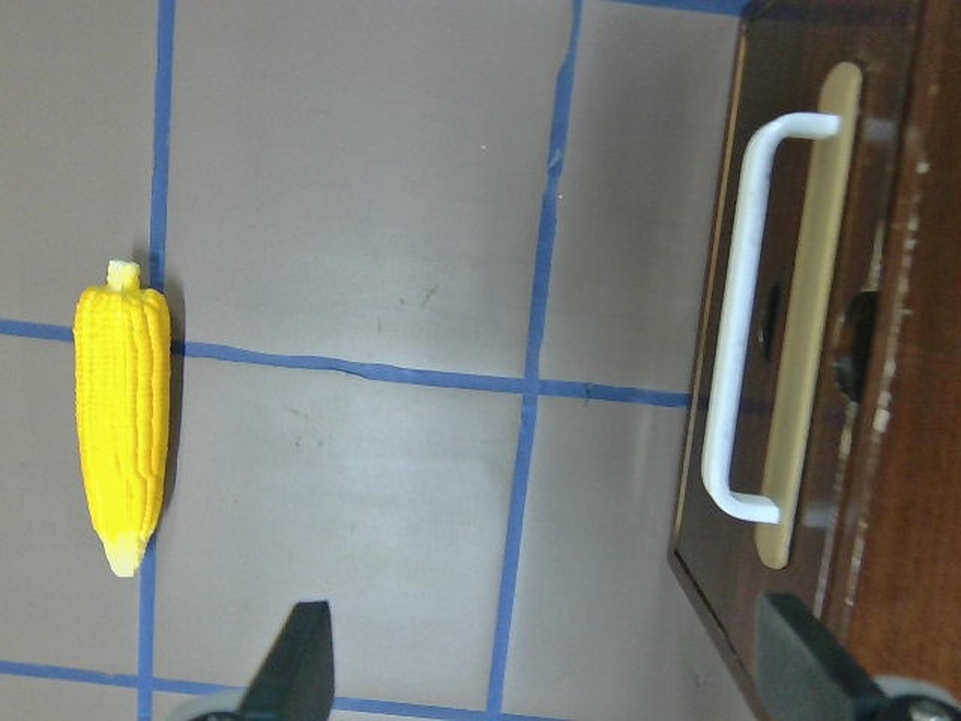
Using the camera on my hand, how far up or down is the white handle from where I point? 13.5 centimetres up
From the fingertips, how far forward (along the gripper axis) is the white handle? 12.3 centimetres
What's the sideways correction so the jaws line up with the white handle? 11.3 centimetres right
